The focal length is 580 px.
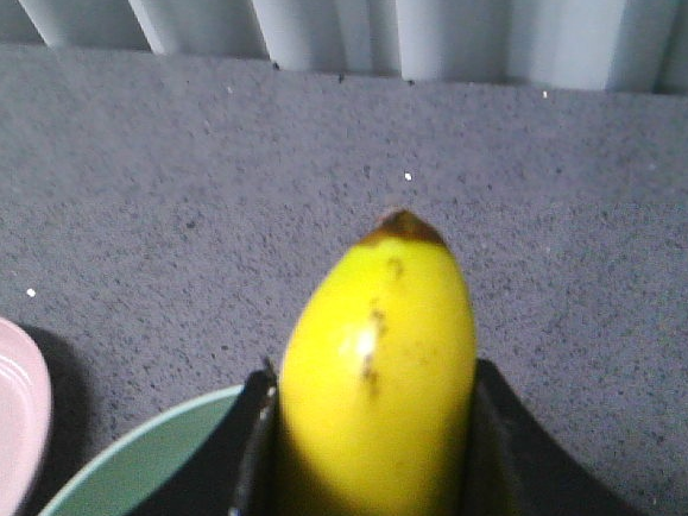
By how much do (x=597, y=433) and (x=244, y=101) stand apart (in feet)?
1.248

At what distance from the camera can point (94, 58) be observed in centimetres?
59.8

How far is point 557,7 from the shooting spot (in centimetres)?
42.8

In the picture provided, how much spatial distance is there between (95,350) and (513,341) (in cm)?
25.8

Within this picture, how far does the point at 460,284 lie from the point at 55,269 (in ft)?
1.290

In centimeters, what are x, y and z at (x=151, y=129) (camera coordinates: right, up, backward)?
(-16.8, 11.3, -50.9)

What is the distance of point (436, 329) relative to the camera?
9.3cm

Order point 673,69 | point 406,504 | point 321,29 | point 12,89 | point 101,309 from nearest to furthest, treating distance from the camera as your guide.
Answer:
point 406,504 → point 101,309 → point 673,69 → point 321,29 → point 12,89

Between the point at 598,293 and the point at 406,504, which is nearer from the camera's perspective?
the point at 406,504

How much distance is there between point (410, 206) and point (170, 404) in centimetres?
20.2

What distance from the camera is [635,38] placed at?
41.7 cm

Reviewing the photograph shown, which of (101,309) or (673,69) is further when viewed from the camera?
(673,69)

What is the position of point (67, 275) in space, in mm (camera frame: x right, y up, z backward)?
(-197, -12, -418)

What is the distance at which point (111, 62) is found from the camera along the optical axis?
1.933ft

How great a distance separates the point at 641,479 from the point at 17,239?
44.3 cm

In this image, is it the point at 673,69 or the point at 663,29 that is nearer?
the point at 663,29

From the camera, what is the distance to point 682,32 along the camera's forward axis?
0.426m

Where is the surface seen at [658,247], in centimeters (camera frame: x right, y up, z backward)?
(19.2, 0.6, -35.6)

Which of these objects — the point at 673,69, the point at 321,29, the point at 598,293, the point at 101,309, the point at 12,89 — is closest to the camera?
the point at 598,293

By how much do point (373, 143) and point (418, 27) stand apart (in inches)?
4.03

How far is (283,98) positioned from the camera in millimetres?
507

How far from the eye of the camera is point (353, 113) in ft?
1.573

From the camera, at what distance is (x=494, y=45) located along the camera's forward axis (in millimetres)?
475
